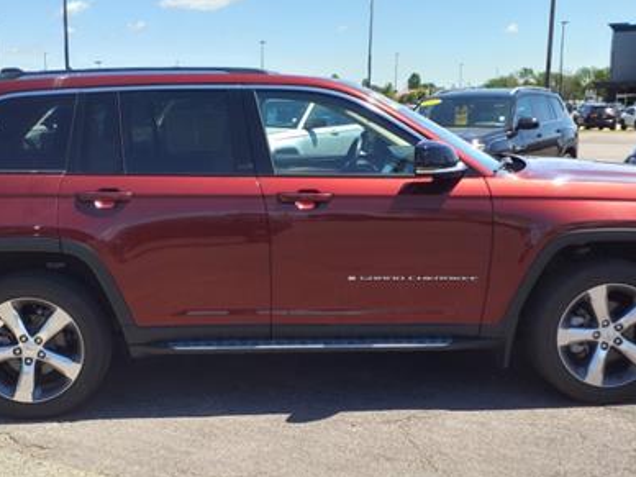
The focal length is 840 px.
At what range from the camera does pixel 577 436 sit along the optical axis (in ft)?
13.6

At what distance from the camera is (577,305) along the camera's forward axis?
4.58 m

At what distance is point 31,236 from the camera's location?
4235 millimetres

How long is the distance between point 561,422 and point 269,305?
5.29ft

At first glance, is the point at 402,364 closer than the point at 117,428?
No

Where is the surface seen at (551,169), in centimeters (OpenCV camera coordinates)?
(130, -38, 478)

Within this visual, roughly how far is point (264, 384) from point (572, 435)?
5.68 ft

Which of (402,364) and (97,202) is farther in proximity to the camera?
(402,364)

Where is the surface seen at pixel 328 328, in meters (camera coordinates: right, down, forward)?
(0.06, 0.48, 4.44)

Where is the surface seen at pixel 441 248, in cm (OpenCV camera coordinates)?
(64, 5, 439)

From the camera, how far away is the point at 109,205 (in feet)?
14.0

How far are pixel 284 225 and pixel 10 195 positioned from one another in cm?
141

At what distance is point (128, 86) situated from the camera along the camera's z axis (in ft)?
14.5

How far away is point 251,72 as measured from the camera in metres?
4.60

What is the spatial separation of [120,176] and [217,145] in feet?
1.73

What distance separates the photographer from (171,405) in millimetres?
4566

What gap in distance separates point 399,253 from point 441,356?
1.34 meters

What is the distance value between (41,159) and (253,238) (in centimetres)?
118

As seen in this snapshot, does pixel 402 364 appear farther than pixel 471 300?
Yes

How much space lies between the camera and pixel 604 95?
7846cm

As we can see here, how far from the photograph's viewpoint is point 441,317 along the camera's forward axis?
4.49 m
